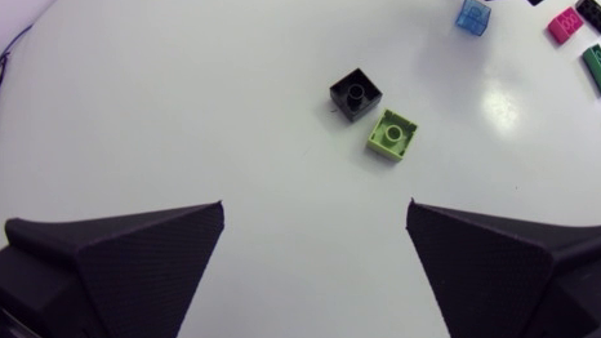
Prompt: What's the distance to the spot at <116, 76> from the camera position? Round it. Reply in plain English.
Response: About 0.29 m.

Prompt: What is the Euclidean distance between the spot at <468, 14> and the spot at <354, 186>? Round it. Reply in plain English.
Response: That's roughly 0.21 m.

Prompt: how far is the spot at <262, 218> from the spot at <116, 76> in real life
Round it. Reply in plain English.
Response: Straight line: 0.25 m.

Prompt: Depth to the spot at <354, 186>, please. Round it. Reply in plain English.
Response: Roughly 0.24 m.

Prompt: How far into the scene is the spot at <311, 201>, counting from the camera? Round it. Reply in plain English.
Response: 0.24 m.

Prompt: How far is the spot at <484, 204> from where the picture was taken? Round it. Reply in plain English.
Response: 0.22 m, roughly.

Prompt: What distance separates the spot at <468, 14> from the camera? Round it. Reply in plain English.
Response: Around 0.23 m.

